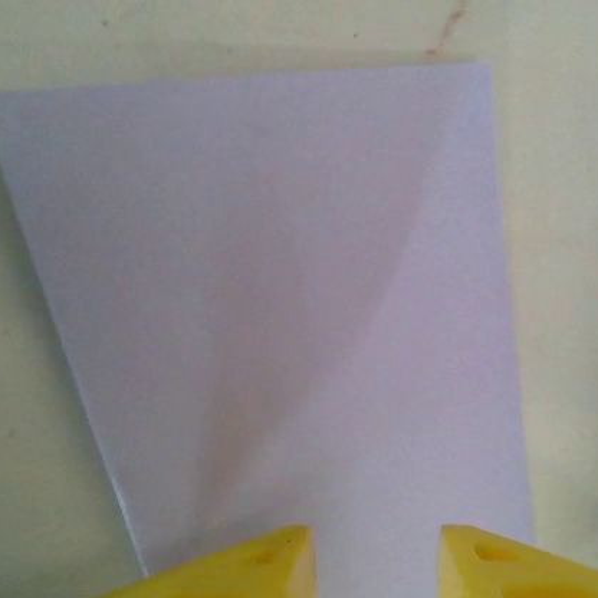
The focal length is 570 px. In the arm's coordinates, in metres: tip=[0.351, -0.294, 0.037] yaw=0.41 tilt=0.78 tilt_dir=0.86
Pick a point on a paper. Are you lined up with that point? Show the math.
Paper: at (279, 286)
Spot straight below the gripper: (308, 517)
Offset right in the image ≈ -0.006 m
Offset up in the image ≈ 0.044 m
Image right, in the arm's axes = (cos(yaw), sin(yaw)) = (cos(0.41), sin(0.41)) = (0.917, 0.399)
Image up, in the arm's axes = (-sin(yaw), cos(yaw)) = (-0.399, 0.917)
Move = offset right · image right + offset up · image up = -0.006 · (0.917, 0.399) + 0.044 · (-0.399, 0.917) = (-0.023, 0.038) m
Target = tip + move = (0.351, -0.294) + (-0.023, 0.038) = (0.328, -0.256) m
Length of the move = √((-0.023)² + 0.038²) = 0.044 m
Lined up (within 0.02 m)? 0.044 ≥ 0.02, so no
